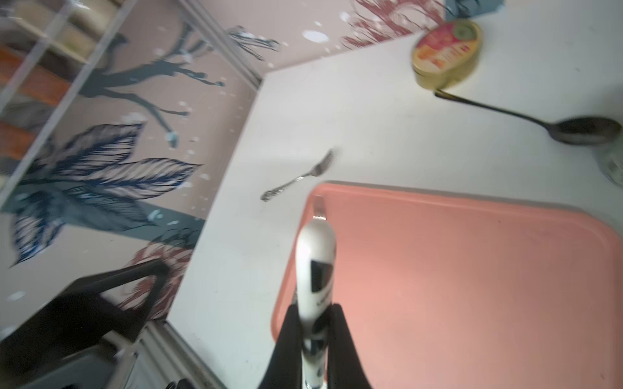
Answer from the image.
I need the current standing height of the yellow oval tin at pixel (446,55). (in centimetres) Around 4.2 centimeters
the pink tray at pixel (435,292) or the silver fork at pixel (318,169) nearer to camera The pink tray
